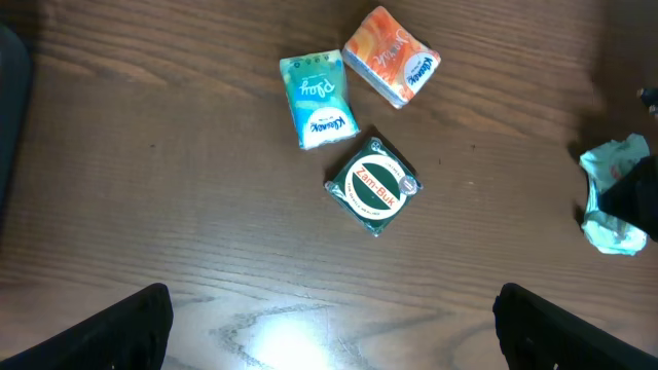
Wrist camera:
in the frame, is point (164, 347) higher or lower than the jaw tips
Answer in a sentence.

In the frame, point (164, 347) appears lower than the jaw tips.

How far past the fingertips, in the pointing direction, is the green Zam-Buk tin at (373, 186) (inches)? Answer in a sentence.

Counting only the direction the gripper points, the green Zam-Buk tin at (373, 186) is ahead of the jaw tips by 7.5 inches.

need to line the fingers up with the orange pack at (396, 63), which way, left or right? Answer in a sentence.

Relative to my fingers, the orange pack at (396, 63) is on my right.

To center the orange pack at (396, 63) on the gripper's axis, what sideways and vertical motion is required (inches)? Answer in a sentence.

In gripper coordinates, pointing the fingers straight at the orange pack at (396, 63) calls for a shift of 2.2 inches to the right and 1.6 inches up.

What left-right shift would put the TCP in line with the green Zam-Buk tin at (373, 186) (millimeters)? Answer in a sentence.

The left/right gap between the gripper fingers and the green Zam-Buk tin at (373, 186) measures 36 millimeters to the right.

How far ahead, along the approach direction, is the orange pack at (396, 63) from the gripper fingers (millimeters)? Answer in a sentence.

The approach-axis offset between the TCP and the orange pack at (396, 63) is 232 millimeters.

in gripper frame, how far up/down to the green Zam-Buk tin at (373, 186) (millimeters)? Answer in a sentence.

The up/down move of the end effector in its own frame that lines it up with the green Zam-Buk tin at (373, 186) is 56 millimeters down.

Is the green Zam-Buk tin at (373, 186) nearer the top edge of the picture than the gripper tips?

Yes.

